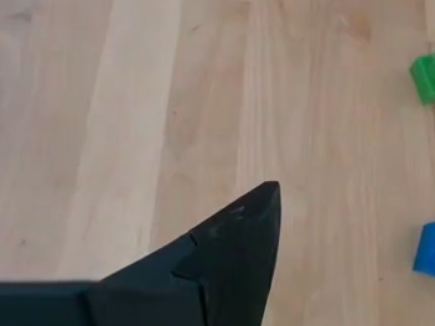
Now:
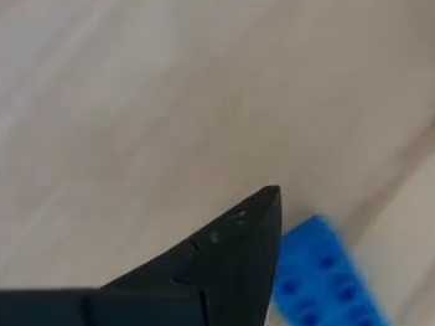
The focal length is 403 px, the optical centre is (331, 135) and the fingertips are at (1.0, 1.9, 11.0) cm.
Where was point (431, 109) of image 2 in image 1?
[430, 131]
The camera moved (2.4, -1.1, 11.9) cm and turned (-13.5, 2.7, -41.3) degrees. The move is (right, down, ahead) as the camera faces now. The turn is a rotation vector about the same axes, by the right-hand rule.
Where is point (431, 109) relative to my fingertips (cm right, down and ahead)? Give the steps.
Match in image 1: (430, 131)
Lens distortion: small
Without the rotation = (430, 131) rotated by (13.5, -2.7, 41.3) degrees = (423, 104)
Disparity in x = 423 − 431 = -8 px, too small to triangulate
Depth ≈ 17.8 cm
Right of the camera = (x − centre x) × depth ÷ focal length = (431 − 331) × 17.8 ÷ 403 = 4.4 cm
Down from the camera = (y − centre y) × depth ÷ focal length = (109 − 135) × 17.8 ÷ 403 = -1.1 cm
From the fingertips = (right, down, depth) − fingertips = (4.4, -1.1, 17.8) − (1.0, 1.9, 11.0) = (3.4, -3.0, 6.8) cm
Between the fingers? no
